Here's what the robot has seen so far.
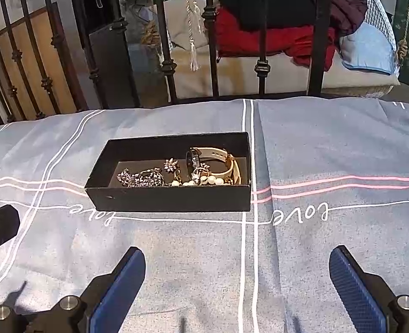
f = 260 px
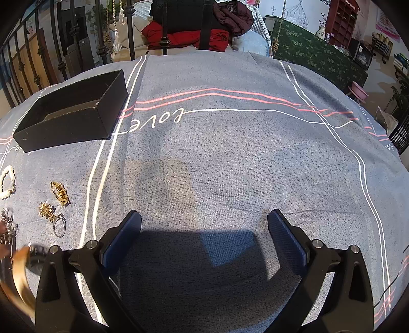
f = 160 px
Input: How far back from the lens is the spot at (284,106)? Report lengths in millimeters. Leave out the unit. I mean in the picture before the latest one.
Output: 417
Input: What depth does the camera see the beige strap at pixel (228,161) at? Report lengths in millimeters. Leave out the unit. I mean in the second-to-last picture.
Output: 336
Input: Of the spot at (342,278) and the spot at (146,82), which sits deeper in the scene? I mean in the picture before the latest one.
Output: spot at (146,82)
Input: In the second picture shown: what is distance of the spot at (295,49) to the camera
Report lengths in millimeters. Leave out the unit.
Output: 1236
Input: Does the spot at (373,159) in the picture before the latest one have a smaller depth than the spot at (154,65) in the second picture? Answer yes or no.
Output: no
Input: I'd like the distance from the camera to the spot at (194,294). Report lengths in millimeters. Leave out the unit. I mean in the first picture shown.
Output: 222
